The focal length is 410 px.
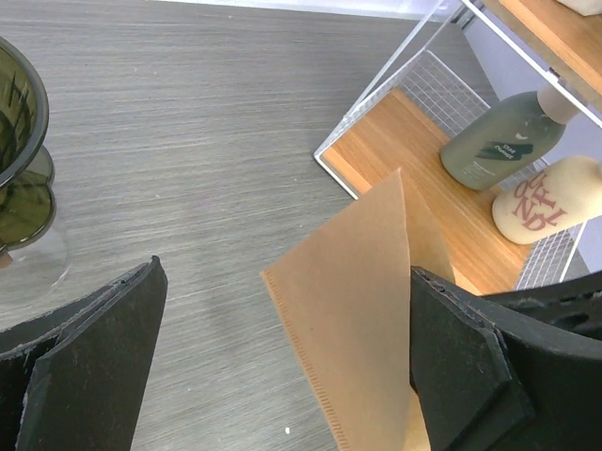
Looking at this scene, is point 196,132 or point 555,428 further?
point 196,132

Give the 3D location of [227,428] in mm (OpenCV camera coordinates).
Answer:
(-64, 175, 346)

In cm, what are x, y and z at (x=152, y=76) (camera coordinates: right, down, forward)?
(-16.7, -16.8, 45.3)

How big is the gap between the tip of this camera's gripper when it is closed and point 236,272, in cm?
26.2

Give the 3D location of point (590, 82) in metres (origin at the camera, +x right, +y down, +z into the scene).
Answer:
(0.205, -0.102, 0.290)

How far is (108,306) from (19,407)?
0.04 m

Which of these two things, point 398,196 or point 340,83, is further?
point 340,83

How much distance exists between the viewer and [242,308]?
39.1 centimetres

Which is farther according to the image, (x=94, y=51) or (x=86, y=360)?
(x=94, y=51)

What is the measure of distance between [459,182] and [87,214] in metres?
0.45

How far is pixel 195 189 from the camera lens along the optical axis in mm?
420

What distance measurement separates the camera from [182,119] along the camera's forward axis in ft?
1.47

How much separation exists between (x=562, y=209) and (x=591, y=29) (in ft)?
0.70

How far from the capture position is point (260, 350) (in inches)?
15.06

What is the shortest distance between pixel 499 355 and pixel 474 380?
0.045 feet

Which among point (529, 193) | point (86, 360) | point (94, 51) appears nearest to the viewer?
point (86, 360)

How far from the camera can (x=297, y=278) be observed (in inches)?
7.63

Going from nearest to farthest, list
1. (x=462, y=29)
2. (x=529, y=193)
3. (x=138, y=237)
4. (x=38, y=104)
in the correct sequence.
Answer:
(x=38, y=104) → (x=138, y=237) → (x=529, y=193) → (x=462, y=29)

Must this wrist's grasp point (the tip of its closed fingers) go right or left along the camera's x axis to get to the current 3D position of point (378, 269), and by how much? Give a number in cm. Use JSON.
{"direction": "right", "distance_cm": 3.5}

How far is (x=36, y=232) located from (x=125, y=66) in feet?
0.95

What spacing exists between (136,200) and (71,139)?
8.8 centimetres

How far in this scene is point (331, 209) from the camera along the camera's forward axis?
475 mm

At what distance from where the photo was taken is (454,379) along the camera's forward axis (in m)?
0.10

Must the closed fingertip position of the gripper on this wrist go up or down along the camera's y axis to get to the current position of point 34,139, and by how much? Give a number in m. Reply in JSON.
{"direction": "up", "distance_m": 0.056}

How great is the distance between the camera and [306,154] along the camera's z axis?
0.49m

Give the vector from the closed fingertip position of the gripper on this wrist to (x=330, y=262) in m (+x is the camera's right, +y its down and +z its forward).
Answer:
(0.019, -0.003, 0.023)

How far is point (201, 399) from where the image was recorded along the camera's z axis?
1.140 feet
